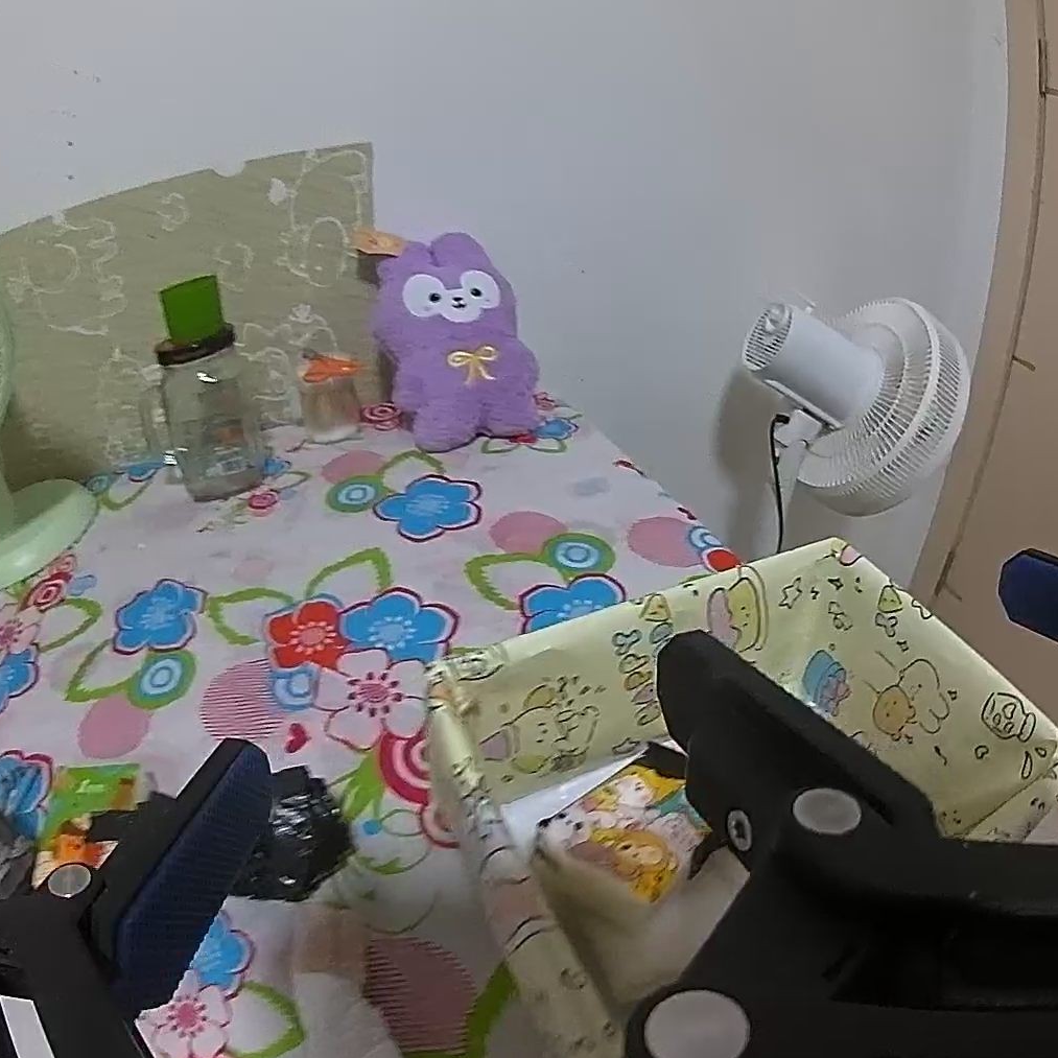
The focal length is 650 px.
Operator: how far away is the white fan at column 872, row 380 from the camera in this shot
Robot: 665 mm.
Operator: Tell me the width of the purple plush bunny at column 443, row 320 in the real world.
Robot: 117 mm.
